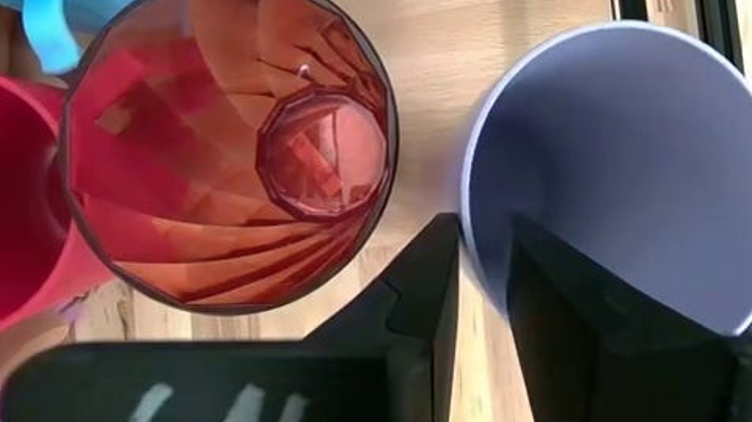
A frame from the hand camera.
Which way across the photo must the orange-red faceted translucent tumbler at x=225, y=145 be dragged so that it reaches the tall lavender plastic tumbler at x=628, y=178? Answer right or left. Right.
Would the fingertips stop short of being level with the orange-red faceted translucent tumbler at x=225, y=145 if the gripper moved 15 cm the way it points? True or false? False.
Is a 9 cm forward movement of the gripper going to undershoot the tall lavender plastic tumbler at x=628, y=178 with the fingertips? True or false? False.
